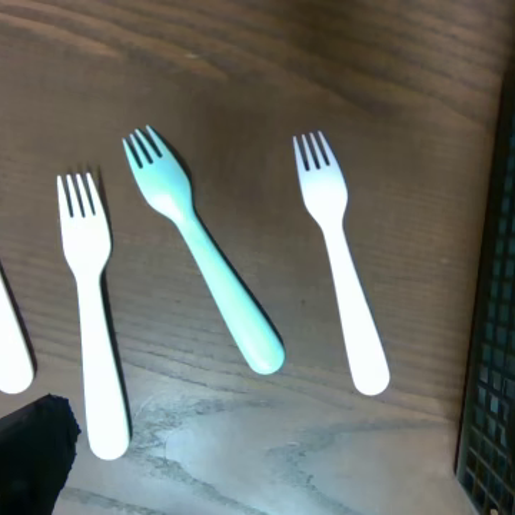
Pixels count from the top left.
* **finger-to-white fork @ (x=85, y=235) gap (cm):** 20.6
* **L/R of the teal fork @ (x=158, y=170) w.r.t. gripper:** left
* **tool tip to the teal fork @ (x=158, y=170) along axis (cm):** 18.3
